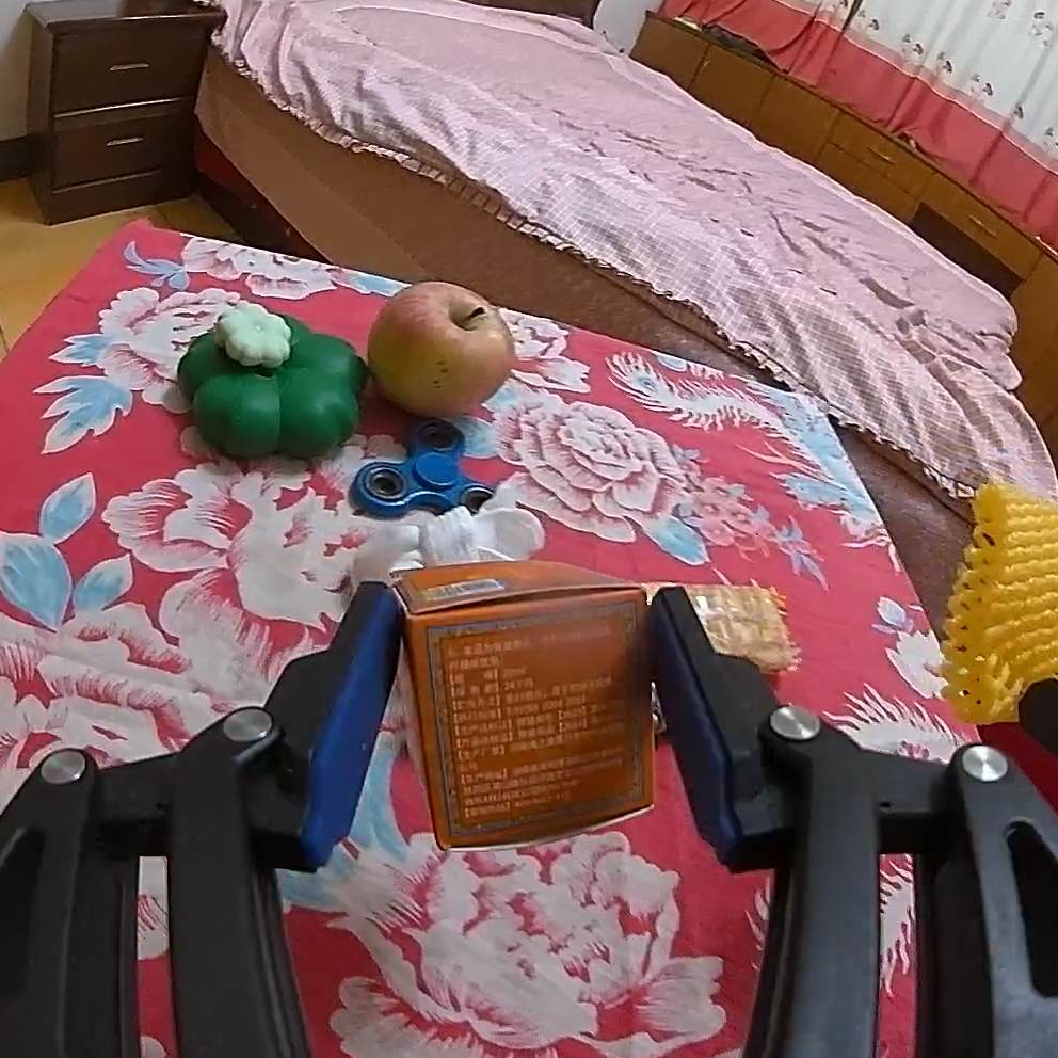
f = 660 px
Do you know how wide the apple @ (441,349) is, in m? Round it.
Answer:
0.07
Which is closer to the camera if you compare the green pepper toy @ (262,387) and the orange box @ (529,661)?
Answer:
orange box
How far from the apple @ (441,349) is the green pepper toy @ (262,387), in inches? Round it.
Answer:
3
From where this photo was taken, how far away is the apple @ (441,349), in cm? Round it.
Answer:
31
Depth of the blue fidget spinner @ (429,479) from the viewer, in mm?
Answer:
298
